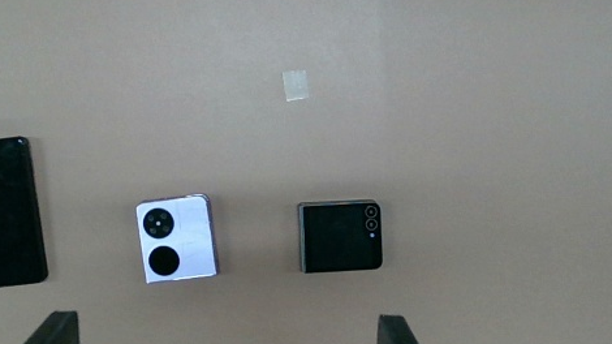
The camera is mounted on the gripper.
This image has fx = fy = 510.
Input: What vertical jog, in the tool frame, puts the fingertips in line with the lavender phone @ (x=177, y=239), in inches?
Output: down by 3.0 inches
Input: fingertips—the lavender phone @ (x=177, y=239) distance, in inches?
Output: 14.4 inches
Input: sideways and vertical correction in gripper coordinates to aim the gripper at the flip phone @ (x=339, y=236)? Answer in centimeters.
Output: right by 8.9 centimeters; down by 7.3 centimeters
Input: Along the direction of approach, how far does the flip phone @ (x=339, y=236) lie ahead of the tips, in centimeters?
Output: 34.7 centimeters
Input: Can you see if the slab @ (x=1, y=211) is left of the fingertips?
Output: yes
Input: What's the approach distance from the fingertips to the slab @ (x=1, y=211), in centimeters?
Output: 35.7 centimeters
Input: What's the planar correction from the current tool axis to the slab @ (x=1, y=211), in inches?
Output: left by 10.3 inches; down by 2.0 inches
